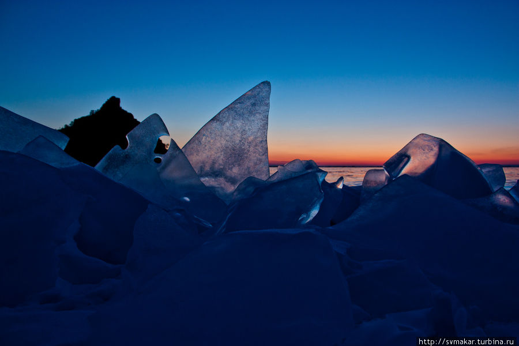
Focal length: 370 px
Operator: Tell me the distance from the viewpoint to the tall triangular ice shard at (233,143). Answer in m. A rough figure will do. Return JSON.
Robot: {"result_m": 2.3}
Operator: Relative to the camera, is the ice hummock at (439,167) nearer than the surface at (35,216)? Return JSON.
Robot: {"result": false}
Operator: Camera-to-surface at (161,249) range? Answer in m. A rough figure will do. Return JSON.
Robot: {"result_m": 1.2}
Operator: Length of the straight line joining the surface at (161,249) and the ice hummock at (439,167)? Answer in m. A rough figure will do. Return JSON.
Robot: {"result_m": 1.4}
